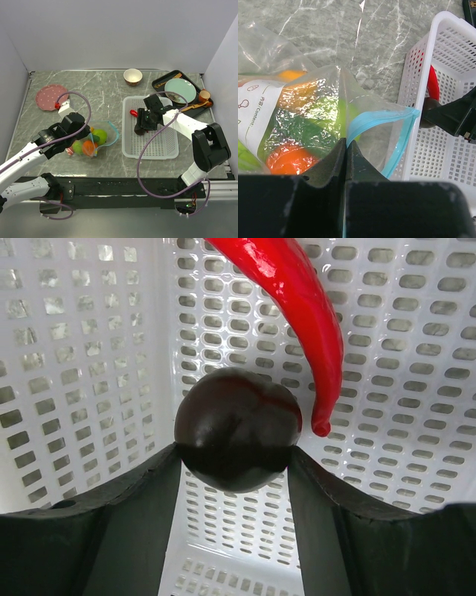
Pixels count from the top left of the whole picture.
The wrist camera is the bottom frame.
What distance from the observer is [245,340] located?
0.537 ft

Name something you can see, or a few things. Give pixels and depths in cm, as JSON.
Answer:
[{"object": "red chili", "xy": [298, 297], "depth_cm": 12.2}]

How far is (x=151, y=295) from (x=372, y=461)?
0.158 metres

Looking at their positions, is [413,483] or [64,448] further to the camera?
[413,483]

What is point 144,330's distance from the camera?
0.163m

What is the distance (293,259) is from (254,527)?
18.6cm

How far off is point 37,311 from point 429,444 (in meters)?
0.198

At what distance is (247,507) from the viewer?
0.221m

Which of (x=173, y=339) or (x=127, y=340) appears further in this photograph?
(x=173, y=339)

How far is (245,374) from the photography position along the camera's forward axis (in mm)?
137

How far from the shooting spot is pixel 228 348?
16.9 cm

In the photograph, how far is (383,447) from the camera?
16.8cm

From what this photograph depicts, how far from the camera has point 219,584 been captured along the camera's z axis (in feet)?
0.778

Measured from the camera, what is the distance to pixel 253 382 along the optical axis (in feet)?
0.435

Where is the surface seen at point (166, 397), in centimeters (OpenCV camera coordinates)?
(-5.1, -1.2, 19.2)

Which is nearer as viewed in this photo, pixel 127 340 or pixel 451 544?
pixel 451 544

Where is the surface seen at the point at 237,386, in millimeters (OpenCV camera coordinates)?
(-3, -13, 130)

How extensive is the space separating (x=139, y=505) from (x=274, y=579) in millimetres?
192
